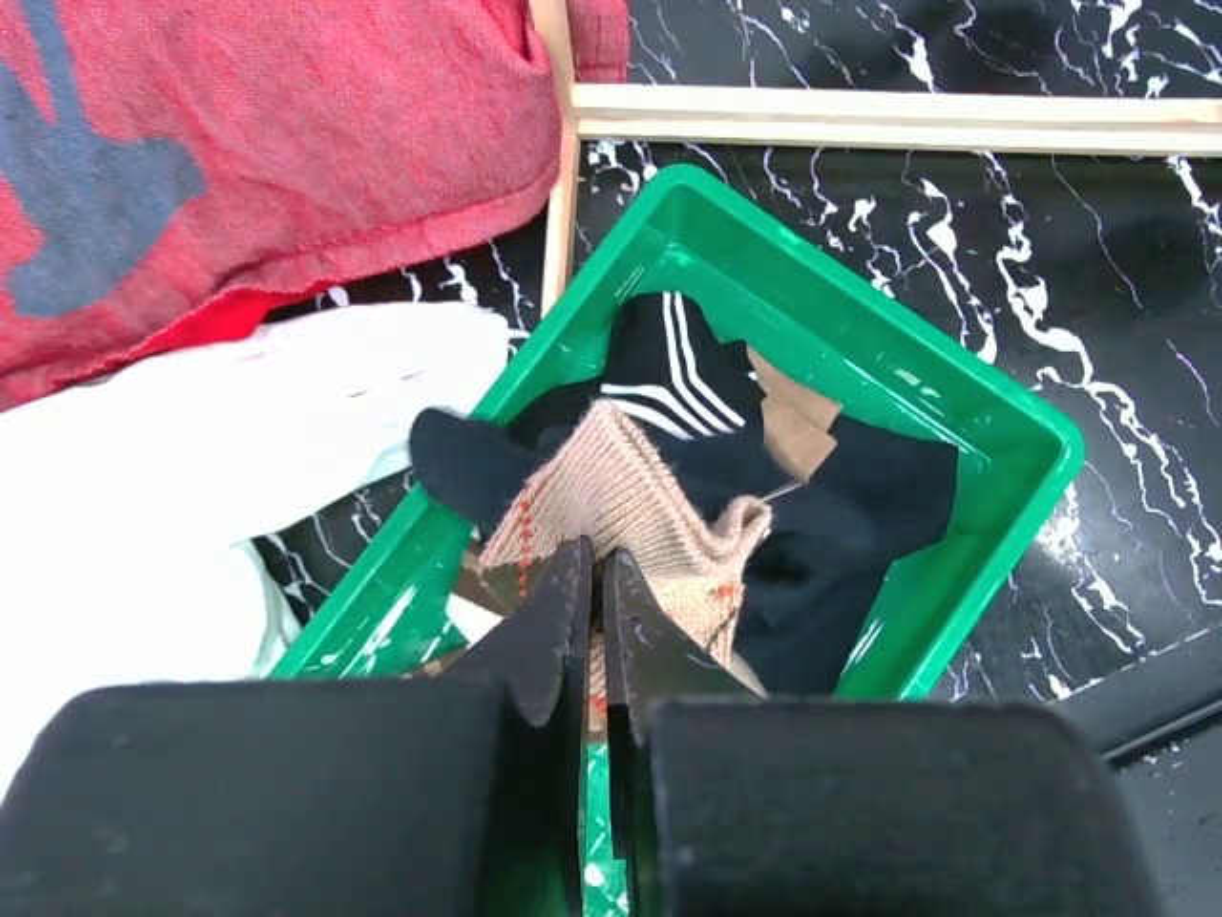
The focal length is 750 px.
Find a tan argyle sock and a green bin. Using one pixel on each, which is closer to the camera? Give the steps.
Tan argyle sock: at (631, 501), depth ≈ 14.5 cm
Green bin: at (993, 436), depth ≈ 38.1 cm
Comparison: 14.5 < 38.1
Closer to the camera: tan argyle sock
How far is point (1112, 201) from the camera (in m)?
0.42
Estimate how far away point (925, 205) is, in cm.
42.7
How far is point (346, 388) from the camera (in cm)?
39.6
